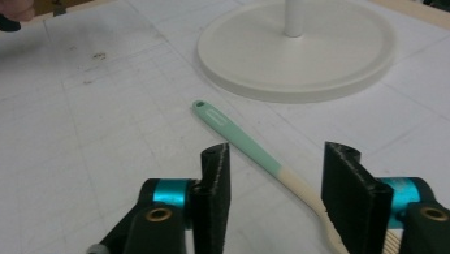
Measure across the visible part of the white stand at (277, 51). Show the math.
Actual size ≈ 19.2 cm
Endpoints: (198, 51), (393, 51)
Apparent size = 393 - 198 = 195 px
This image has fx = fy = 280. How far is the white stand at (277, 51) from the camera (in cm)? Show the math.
Distance from the camera = focal length · actual size / apparent size = 280 · 19.2 / 195 = 27.6 cm
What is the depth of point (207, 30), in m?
0.326
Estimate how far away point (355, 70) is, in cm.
24.9
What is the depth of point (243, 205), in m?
0.180
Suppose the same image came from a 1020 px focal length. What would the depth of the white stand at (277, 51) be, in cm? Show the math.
Distance from the camera = focal length · actual size / apparent size = 1020 · 19.2 / 195 = 100.4 cm
